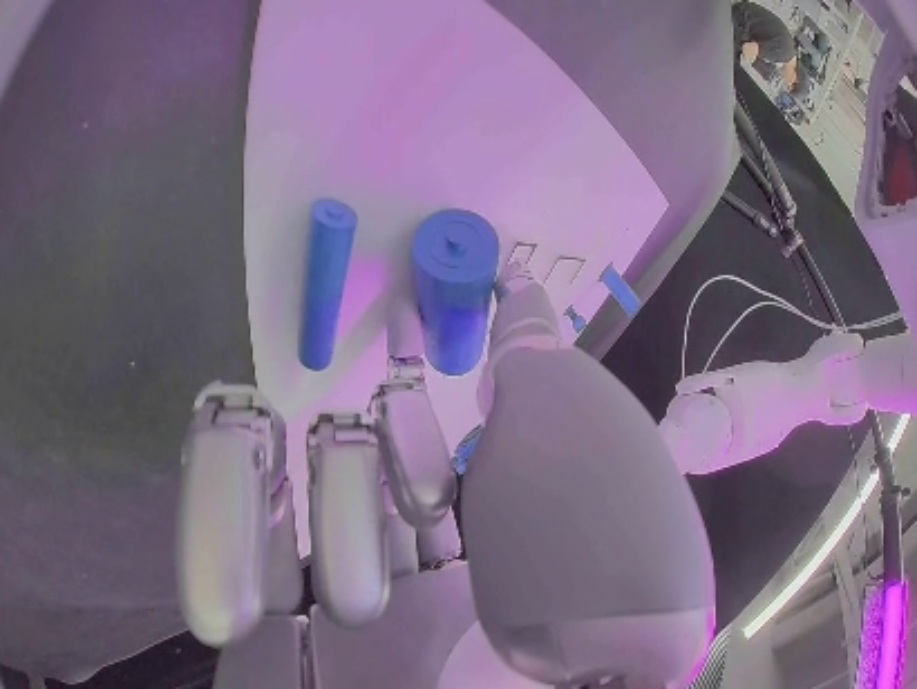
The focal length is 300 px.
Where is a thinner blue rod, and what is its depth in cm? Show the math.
Position in the image: (323, 285)
Edges: (314, 370), (335, 201)
Size in the image = √((335 - 314)² + (370 - 201)²) = 170 px
Physical size ≈ 5.0 cm
Distance from the camera = focal length × physical size / size in the image = 300 × 5.0 / 170 = 8.8 cm
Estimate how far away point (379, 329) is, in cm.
13.9
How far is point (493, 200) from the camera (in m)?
0.127
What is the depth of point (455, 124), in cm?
9.0
